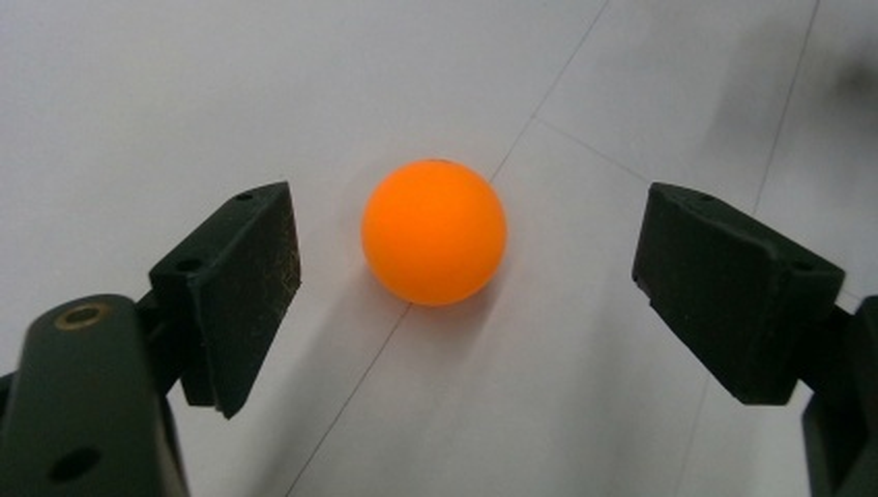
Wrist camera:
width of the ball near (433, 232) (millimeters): 37
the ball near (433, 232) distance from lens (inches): 4
